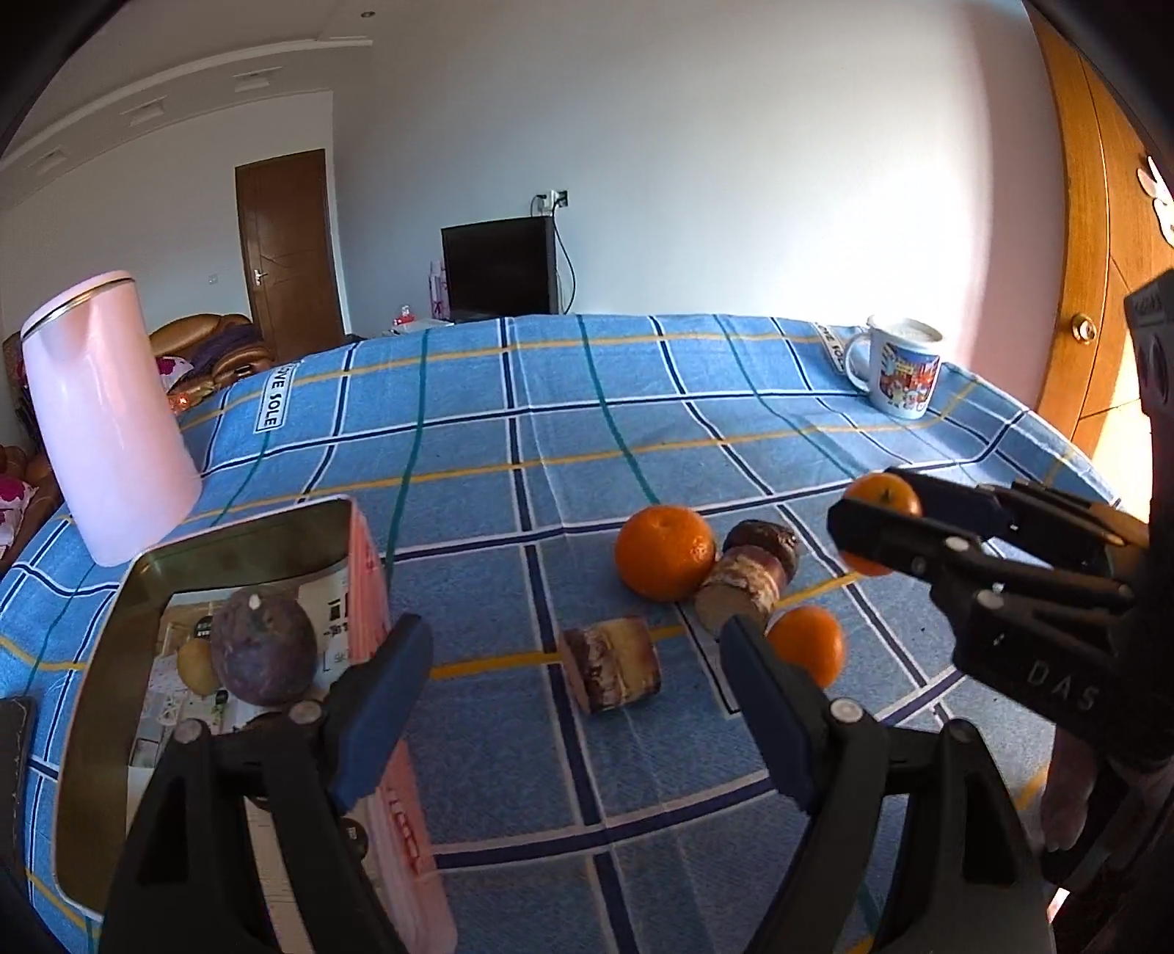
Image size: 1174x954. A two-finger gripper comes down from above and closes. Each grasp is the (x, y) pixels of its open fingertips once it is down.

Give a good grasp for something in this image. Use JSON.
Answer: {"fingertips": [[210, 671], [342, 636]]}

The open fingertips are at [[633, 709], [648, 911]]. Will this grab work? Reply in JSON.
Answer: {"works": false, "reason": "finger_hits_object"}

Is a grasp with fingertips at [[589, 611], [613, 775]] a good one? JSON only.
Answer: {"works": true}

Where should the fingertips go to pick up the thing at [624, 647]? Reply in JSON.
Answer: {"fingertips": [[537, 696], [674, 667]]}

